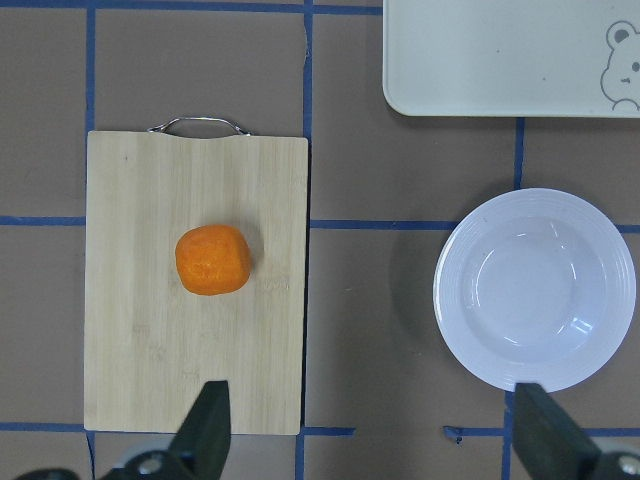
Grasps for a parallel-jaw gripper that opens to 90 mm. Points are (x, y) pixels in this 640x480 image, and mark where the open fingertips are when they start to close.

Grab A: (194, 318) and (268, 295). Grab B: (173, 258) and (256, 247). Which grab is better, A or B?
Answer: B

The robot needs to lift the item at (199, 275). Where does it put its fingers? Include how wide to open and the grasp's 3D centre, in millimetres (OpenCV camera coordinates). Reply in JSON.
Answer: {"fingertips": [[173, 263], [257, 255]], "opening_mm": 90, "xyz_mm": [-116, 21, 495]}

